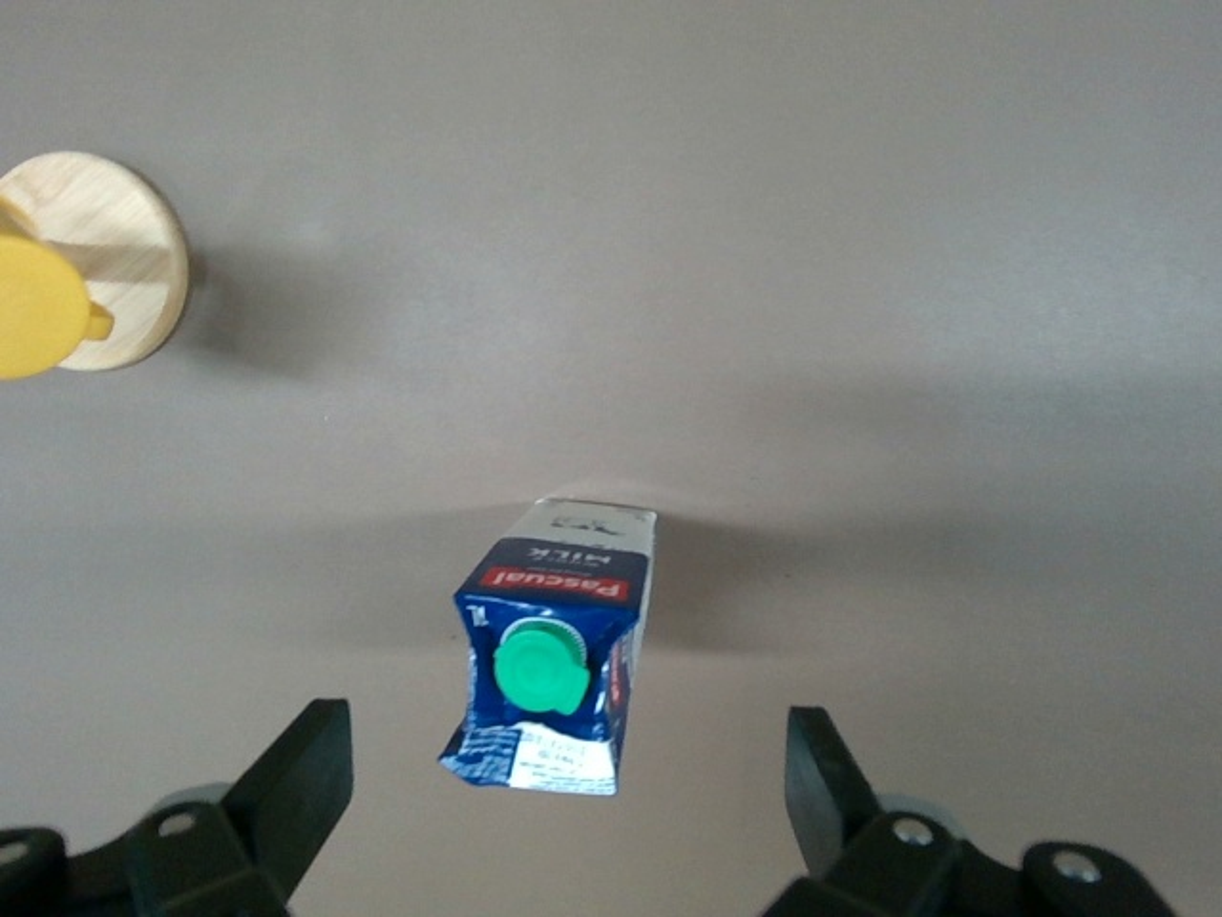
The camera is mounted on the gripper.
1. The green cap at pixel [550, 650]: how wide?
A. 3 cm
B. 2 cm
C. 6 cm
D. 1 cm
A
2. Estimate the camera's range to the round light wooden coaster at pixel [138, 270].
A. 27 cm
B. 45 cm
B
